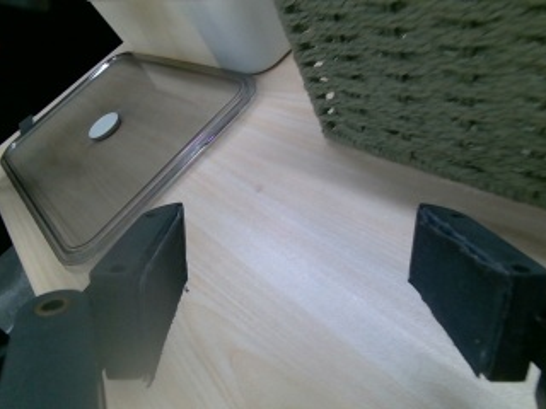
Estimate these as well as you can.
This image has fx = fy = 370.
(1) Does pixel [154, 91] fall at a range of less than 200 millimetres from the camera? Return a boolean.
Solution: False
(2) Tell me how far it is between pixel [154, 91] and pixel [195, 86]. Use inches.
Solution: Roughly 2.2 inches.
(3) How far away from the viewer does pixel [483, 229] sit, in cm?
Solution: It's about 8.5 centimetres away.
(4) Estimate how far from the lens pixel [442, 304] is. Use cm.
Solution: 8.9 centimetres or so.
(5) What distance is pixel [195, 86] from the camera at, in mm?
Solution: Approximately 345 millimetres.
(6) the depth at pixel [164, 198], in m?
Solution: It's about 0.264 metres away.
